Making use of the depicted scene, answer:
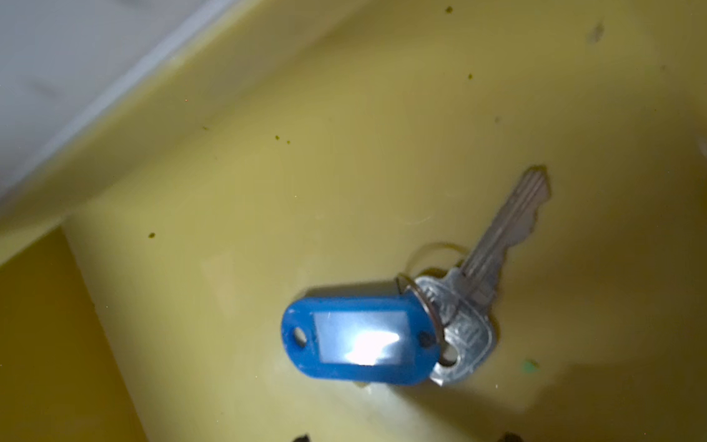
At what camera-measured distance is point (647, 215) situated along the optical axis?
0.080m

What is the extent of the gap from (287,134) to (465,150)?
0.157 ft

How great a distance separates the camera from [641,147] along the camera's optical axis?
7.9 cm

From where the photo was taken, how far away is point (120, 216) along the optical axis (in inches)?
5.96

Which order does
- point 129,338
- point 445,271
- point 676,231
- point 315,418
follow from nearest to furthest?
point 676,231
point 445,271
point 315,418
point 129,338

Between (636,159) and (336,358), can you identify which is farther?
(336,358)

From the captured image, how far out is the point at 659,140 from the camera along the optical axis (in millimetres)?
77

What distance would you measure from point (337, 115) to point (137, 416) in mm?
126

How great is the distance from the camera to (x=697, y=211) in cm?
7.6

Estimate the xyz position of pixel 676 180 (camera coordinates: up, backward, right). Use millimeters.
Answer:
(7, -77, 64)

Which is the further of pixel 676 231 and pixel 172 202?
pixel 172 202

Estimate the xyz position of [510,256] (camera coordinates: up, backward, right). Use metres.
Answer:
(-0.008, -0.094, 0.037)

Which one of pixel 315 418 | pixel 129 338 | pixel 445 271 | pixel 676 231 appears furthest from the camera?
pixel 129 338

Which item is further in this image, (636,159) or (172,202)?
(172,202)

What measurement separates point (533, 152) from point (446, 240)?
0.091 ft

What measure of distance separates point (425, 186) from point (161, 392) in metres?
0.115

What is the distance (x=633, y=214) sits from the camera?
81mm

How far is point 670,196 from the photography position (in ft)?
0.254

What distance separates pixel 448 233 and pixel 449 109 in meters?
0.027

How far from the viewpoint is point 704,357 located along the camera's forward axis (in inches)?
3.04

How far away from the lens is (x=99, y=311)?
0.163 metres

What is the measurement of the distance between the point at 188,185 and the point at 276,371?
2.30 inches

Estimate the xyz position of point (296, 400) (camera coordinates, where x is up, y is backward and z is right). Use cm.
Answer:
(-4.9, -12.7, -1.6)
